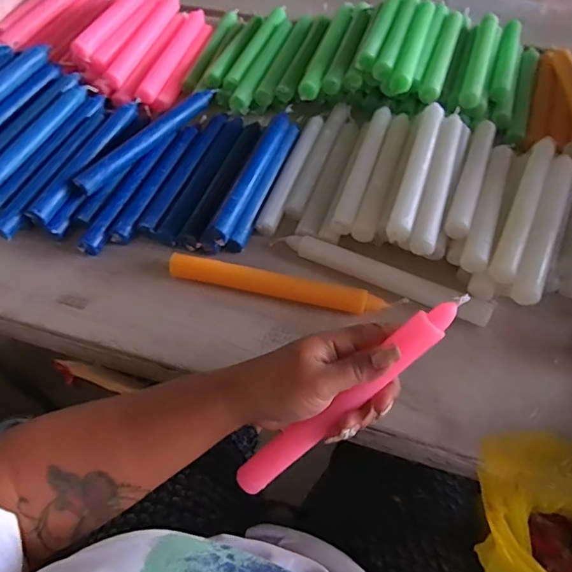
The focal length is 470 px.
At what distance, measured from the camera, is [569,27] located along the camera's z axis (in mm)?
715

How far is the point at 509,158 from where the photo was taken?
0.518m

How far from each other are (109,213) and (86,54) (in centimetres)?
25.0

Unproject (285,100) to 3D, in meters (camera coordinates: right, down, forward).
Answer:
(-0.001, -0.236, 0.603)

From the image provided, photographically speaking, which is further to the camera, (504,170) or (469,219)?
(504,170)

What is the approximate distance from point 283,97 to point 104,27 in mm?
260

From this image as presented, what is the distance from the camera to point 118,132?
0.564m

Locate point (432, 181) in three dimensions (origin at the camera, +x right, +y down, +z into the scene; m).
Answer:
(0.145, -0.103, 0.469)

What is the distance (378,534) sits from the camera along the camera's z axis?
459 millimetres

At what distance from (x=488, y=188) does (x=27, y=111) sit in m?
0.527

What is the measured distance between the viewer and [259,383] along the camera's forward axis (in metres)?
0.322

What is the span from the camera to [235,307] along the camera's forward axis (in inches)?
17.86

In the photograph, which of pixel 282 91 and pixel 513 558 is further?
pixel 282 91

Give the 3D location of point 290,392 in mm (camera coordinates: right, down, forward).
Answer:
(3, 71, 317)

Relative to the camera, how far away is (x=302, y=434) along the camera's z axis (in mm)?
355

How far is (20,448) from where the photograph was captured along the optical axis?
32.8 centimetres

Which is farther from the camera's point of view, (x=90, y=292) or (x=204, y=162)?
(x=204, y=162)

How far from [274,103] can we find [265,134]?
3.44 inches

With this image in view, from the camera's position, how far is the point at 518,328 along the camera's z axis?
0.440 meters

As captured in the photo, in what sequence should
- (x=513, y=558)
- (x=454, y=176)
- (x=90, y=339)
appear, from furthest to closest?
(x=454, y=176)
(x=90, y=339)
(x=513, y=558)

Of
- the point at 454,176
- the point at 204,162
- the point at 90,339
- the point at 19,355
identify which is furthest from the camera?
the point at 19,355

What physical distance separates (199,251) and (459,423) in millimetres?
290

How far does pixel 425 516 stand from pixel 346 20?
0.625 meters
